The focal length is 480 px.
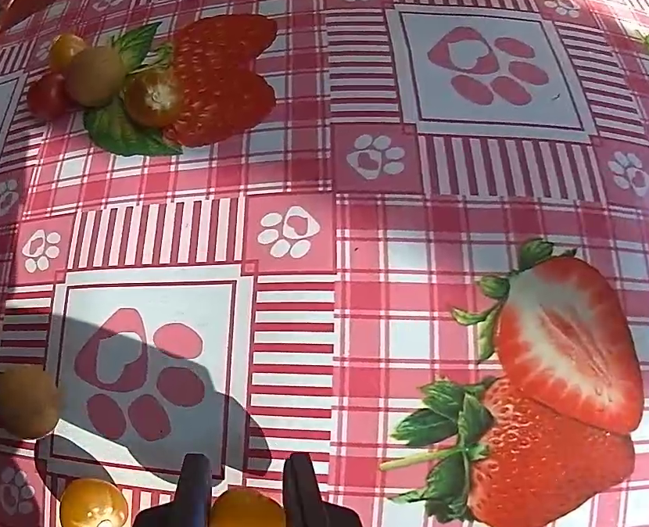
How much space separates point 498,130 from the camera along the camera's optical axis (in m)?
0.164

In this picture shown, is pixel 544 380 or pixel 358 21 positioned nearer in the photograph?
pixel 544 380

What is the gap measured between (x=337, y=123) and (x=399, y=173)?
3.0 cm

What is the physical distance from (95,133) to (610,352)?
8.24 inches

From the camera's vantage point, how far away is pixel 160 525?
0.080 metres

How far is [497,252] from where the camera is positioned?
148mm

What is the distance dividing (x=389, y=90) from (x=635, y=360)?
0.127 meters

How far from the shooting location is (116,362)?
147 mm

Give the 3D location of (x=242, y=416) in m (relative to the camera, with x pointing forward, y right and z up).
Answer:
(0.137, -0.024, -0.046)

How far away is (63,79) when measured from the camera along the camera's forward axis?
0.177 m

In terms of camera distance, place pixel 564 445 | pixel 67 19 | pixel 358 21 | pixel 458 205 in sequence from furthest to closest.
pixel 67 19 → pixel 358 21 → pixel 458 205 → pixel 564 445

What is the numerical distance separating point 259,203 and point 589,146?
0.410ft

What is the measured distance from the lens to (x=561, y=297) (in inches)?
5.55

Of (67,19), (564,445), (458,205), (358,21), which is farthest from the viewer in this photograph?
(67,19)

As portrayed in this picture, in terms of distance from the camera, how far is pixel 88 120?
186mm

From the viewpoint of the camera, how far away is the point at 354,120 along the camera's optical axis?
0.556 feet

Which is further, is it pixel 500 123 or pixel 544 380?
pixel 500 123

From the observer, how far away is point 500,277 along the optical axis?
14.5 cm

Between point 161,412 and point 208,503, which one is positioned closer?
point 208,503

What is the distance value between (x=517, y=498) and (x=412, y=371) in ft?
0.165

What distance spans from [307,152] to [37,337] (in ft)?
0.391

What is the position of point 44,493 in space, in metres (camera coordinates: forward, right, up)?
(0.132, -0.096, -0.078)

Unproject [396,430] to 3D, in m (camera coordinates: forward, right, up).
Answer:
(0.133, 0.022, -0.047)
